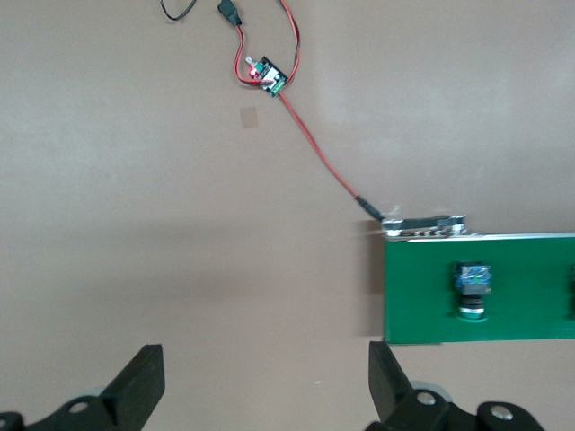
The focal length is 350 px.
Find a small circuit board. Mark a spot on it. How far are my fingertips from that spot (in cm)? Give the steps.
Where the fingertips would meet: at (268, 350), depth ≈ 16.4 cm
Small circuit board: at (264, 71), depth ≈ 49.6 cm
Ahead = object depth − fingertip depth = 49.6 − 16.4 = 33.2 cm
Right of the fingertips ≈ -2.6 cm
Down from the fingertips ≈ -27.4 cm
Straight-line distance = √(ahead² + right² + down²) = √(33.2² + (-2.6)² + (-27.4)²) = 43.1 cm
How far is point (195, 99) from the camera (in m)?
0.511
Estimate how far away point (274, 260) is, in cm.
54.5
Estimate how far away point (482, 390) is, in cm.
57.6
